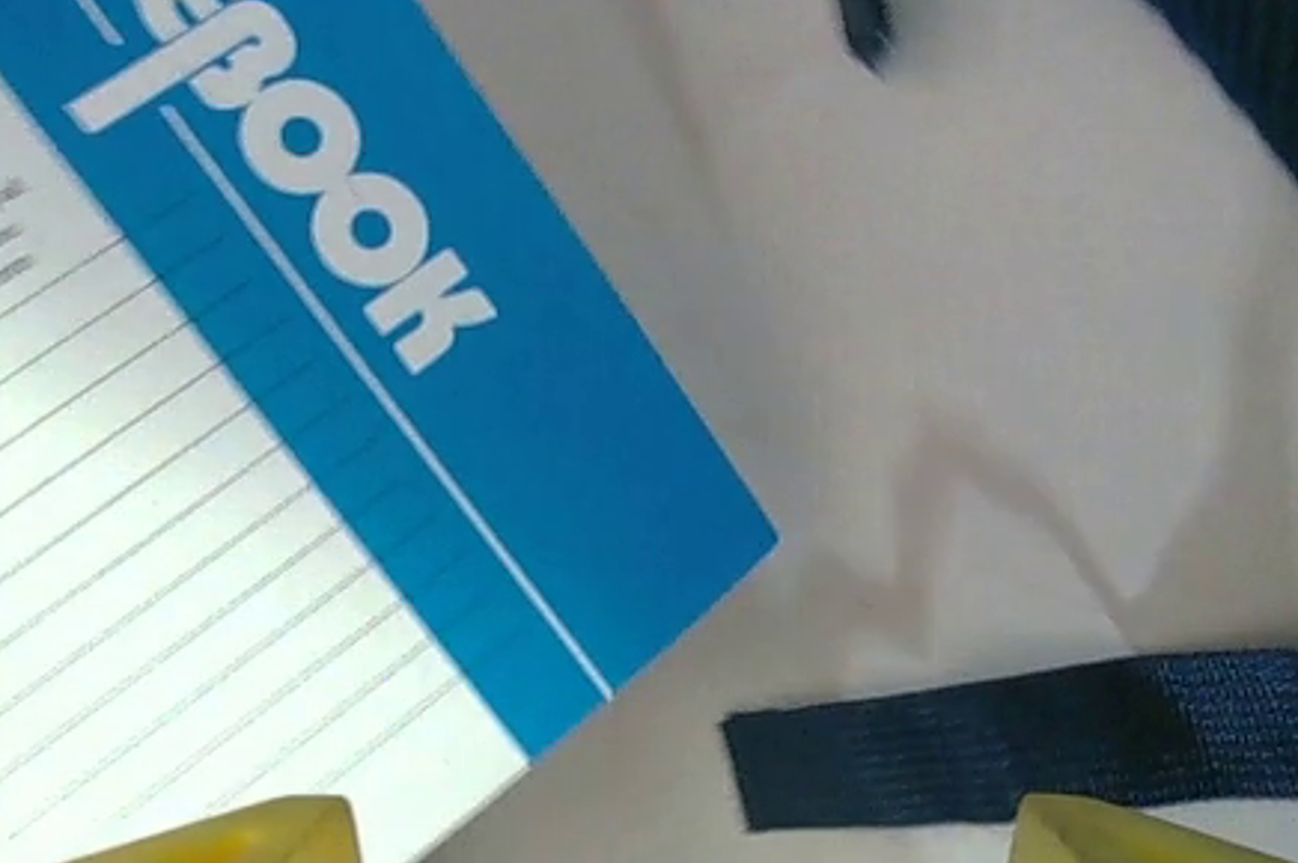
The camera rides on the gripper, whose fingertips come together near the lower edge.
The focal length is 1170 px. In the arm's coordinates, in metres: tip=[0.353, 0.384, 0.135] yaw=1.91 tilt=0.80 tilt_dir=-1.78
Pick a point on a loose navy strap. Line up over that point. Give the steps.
Loose navy strap: at (1123, 739)
Where the gripper would land: (1193, 604)
Offset right in the image ≈ -0.010 m
Offset up in the image ≈ -0.024 m
Image right, in the arm's axes = (cos(yaw), sin(yaw)) = (cos(1.91), sin(1.91)) = (-0.333, 0.943)
Image up, in the arm's axes = (-sin(yaw), cos(yaw)) = (-0.943, -0.333)
Move = offset right × image right + offset up × image up = -0.010 × (-0.333, 0.943) + (-0.024) × (-0.943, -0.333) = (0.026, -0.001) m
New position = tip + move = (0.353, 0.384) + (0.026, -0.001) = (0.379, 0.383) m
Length of the move = √(0.026² + (-0.001)²) = 0.026 m
Lined up to begin with (within 0.02 m)? 0.026 ≥ 0.02, so no
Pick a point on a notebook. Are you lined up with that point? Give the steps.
Notebook: at (233, 319)
Where the gripper would land: (1193, 604)
Offset right in the image ≈ -0.111 m
Offset up in the image ≈ 0.044 m
Image right, in the arm's axes = (cos(yaw), sin(yaw)) = (cos(1.91), sin(1.91)) = (-0.333, 0.943)
Image up, in the arm's axes = (-sin(yaw), cos(yaw)) = (-0.943, -0.333)
Move = offset right × image right + offset up × image up = -0.111 × (-0.333, 0.943) + 0.044 × (-0.943, -0.333) = (-0.005, -0.119) m
New position = tip + move = (0.353, 0.384) + (-0.005, -0.119) = (0.348, 0.265) m
Length of the move = √((-0.005)² + (-0.119)²) = 0.119 m
Lined up (within 0.02 m)? 0.119 ≥ 0.02, so no
